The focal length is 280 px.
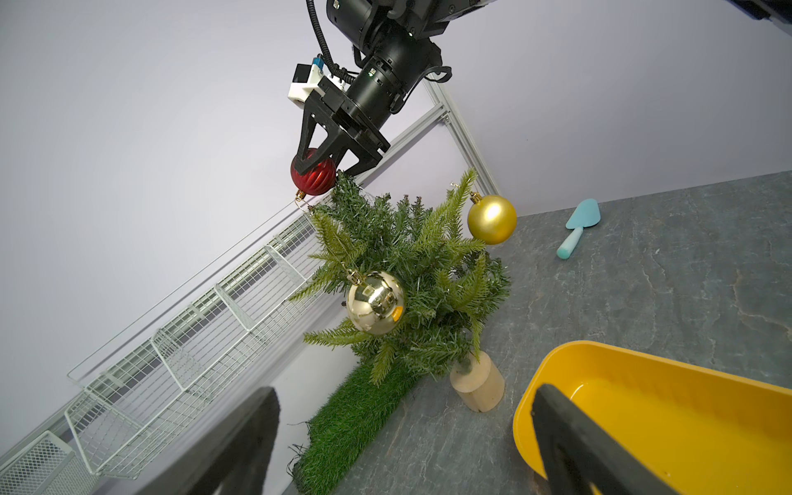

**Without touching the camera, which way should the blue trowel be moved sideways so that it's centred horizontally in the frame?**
left

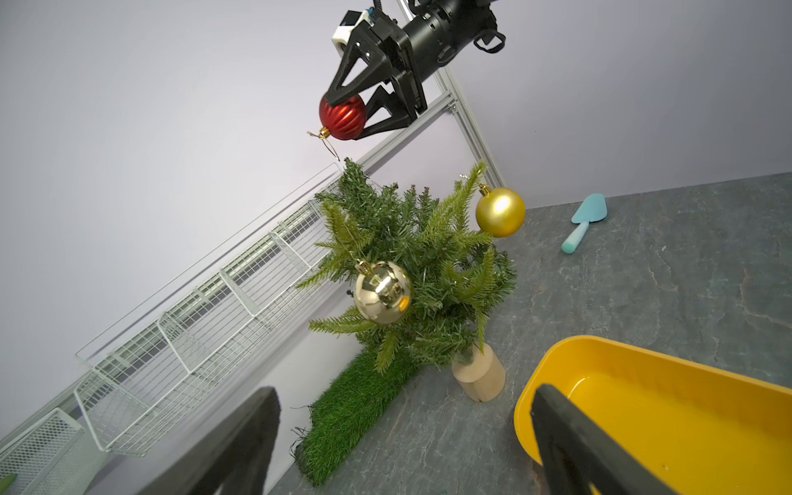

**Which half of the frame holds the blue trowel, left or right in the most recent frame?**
right

